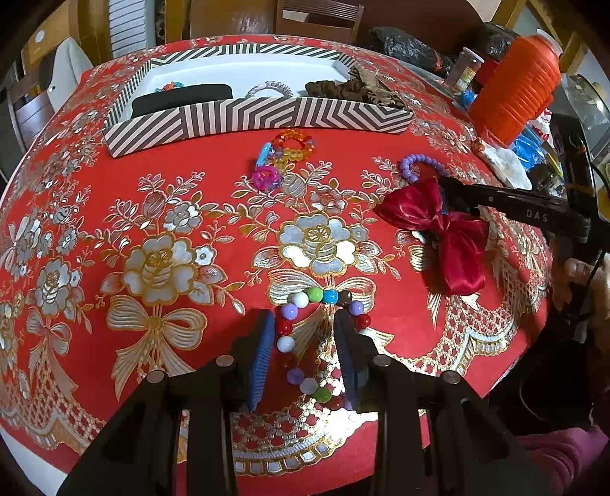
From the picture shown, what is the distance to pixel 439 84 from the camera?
20.87 inches

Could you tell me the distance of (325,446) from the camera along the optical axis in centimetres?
10.2

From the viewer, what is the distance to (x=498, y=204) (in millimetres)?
163

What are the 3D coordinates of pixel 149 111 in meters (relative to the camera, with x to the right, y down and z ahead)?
(-0.141, -0.131, 0.147)

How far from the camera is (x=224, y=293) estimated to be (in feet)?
0.431

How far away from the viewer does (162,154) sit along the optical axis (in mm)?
168

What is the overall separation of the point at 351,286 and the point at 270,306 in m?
0.054

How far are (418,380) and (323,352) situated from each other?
0.067 m

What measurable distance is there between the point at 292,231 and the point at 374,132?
0.178 m

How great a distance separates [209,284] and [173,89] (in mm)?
205

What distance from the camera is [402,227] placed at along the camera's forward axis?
6.97 inches

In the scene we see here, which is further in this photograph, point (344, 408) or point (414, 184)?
point (414, 184)

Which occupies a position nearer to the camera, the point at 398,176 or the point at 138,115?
the point at 138,115

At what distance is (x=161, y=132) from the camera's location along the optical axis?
0.517ft

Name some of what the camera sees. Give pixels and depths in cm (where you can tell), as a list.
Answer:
- orange lantern [514,92]
- multicoloured bead bracelet [319,297]
- black band [183,99]
- pale bracelet [268,90]
- rainbow crystal bracelet [289,149]
- striped box [259,118]: 18.6 cm

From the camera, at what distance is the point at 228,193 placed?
16.2 cm

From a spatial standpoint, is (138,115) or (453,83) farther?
(453,83)

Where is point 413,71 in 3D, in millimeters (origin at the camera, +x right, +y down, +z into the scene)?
(347, -594, 517)
